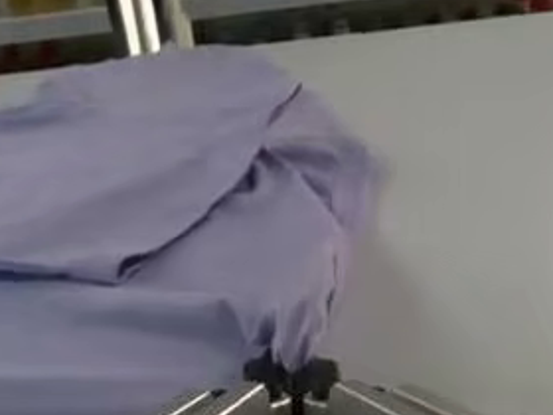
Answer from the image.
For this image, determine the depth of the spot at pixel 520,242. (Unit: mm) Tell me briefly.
In this image, the depth of the spot at pixel 520,242 is roughly 287 millimeters.
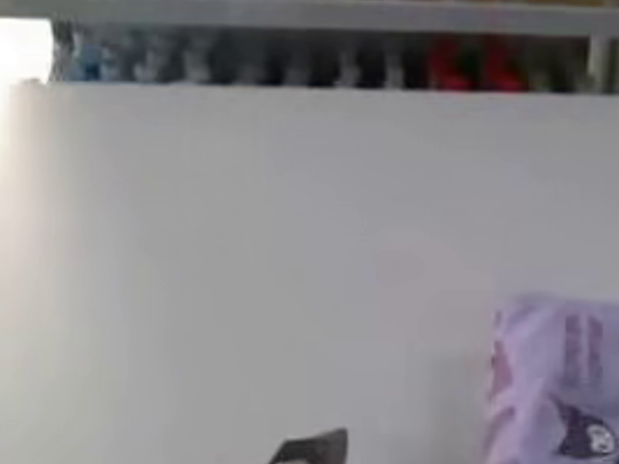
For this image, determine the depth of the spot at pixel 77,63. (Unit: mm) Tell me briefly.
In this image, the depth of the spot at pixel 77,63 is roughly 1242 millimeters.
